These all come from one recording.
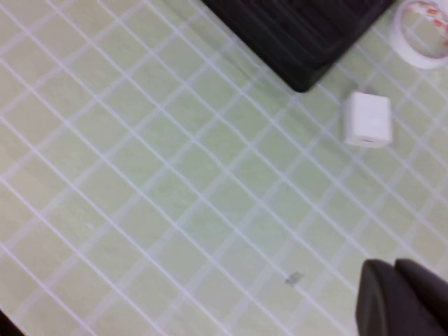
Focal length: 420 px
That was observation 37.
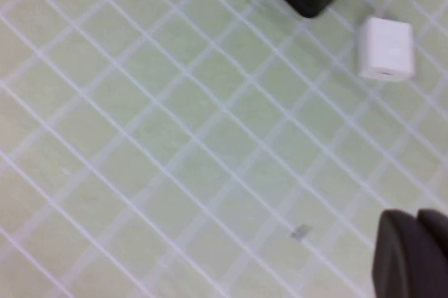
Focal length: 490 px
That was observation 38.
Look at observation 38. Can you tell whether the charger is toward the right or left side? right
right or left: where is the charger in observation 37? right
